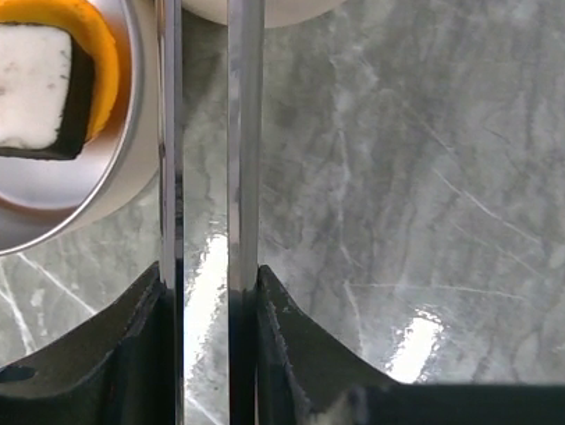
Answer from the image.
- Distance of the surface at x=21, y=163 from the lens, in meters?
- Close to 0.216m.
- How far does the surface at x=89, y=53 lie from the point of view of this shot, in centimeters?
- Estimated at 18.5cm.
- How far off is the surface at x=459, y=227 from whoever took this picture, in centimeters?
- It's about 22.0cm away.
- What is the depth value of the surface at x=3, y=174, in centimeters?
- It's 21.7cm away.
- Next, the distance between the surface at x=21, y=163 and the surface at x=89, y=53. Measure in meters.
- It comes to 0.062m.
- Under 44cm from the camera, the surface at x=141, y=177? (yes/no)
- Yes
